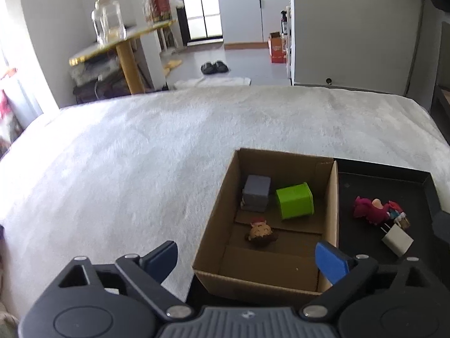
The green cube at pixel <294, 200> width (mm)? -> 50 mm
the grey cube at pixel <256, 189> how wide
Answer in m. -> 0.037 m
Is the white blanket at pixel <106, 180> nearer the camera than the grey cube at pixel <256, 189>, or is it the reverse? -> the grey cube
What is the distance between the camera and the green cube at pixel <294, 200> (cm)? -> 32.4 cm
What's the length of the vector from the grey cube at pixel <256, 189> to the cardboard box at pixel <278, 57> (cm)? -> 201.5 cm
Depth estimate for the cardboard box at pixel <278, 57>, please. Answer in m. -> 1.924 m
